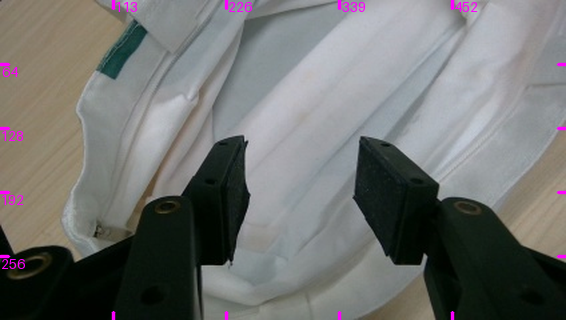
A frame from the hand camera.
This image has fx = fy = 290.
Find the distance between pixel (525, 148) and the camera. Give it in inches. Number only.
5.1

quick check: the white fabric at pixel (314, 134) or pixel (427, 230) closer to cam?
pixel (427, 230)

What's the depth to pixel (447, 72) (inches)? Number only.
6.5

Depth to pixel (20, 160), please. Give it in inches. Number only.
10.4

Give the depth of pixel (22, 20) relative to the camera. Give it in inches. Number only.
12.6

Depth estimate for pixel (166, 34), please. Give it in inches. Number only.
6.2

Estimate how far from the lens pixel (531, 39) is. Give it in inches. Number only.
6.3

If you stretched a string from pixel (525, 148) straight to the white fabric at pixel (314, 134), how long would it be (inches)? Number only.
4.5

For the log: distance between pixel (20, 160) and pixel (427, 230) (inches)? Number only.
13.3

